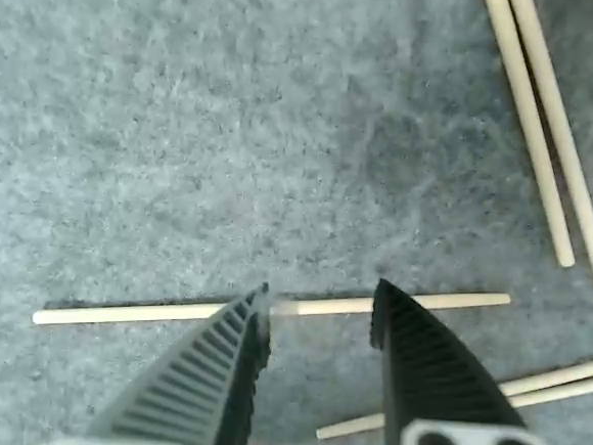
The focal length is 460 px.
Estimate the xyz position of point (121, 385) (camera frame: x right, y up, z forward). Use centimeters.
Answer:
(-7.9, -7.4, 21.1)

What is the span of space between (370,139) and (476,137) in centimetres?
3.8

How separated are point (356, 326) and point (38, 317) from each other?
13.3cm

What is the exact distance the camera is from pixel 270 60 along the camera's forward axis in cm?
15.5

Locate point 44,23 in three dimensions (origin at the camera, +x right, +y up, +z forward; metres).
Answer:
(-0.081, 0.064, 0.150)

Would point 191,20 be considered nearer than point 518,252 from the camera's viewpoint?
Yes

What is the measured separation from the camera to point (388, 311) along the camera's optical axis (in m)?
0.114

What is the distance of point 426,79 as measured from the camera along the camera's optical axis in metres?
0.158

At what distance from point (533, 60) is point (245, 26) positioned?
0.314 ft

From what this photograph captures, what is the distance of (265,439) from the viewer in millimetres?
226

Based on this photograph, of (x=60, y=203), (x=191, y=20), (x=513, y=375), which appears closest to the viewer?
(x=191, y=20)

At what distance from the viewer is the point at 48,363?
0.672ft

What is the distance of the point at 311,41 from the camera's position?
153 mm

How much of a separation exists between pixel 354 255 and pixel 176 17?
4.18 inches

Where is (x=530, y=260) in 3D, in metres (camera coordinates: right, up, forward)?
(0.095, -0.015, 0.187)

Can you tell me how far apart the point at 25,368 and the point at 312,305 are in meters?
0.131

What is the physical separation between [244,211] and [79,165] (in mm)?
61

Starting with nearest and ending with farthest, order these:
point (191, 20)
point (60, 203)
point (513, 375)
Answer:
point (191, 20)
point (60, 203)
point (513, 375)

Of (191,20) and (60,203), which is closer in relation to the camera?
(191,20)

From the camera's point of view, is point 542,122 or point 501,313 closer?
point 542,122

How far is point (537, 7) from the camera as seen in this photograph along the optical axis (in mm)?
149

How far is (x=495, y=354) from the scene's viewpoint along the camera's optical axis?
0.207 meters

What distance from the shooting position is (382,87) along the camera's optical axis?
0.520 feet
